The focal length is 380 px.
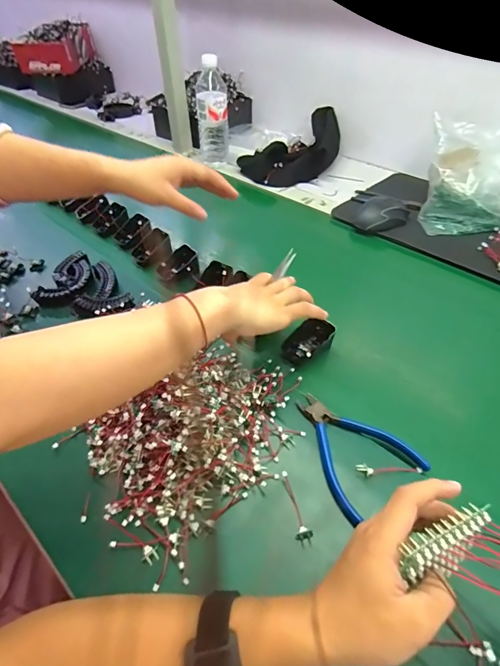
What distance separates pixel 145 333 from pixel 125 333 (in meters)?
0.018

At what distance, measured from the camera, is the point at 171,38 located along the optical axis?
876 millimetres

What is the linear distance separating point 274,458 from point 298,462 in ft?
0.085

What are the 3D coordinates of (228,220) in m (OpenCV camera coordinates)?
(-0.061, -0.325, 1.102)

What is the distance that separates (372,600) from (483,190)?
735mm

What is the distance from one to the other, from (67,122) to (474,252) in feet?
5.431

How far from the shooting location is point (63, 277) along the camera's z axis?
602mm

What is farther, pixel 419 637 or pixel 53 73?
pixel 53 73

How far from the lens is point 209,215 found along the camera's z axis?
1.091 metres

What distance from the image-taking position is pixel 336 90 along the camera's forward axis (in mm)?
1041

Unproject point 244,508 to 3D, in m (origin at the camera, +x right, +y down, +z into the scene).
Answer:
(-0.005, 0.172, 0.376)

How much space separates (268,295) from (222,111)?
0.670 metres

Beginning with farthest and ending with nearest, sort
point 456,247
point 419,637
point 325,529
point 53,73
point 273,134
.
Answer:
point 53,73
point 273,134
point 456,247
point 325,529
point 419,637

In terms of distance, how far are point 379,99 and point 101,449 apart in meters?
1.049

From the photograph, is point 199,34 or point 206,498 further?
point 199,34

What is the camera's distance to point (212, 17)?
3.447 feet

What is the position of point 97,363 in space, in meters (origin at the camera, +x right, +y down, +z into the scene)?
(-0.117, 0.023, 0.293)

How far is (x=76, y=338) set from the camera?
11.40 inches

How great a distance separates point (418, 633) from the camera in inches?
9.43

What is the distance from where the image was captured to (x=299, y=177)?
90.8 centimetres

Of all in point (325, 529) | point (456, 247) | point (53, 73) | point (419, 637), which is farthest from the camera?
point (53, 73)

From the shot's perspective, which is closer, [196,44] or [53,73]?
[196,44]

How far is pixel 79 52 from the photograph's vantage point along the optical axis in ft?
4.679
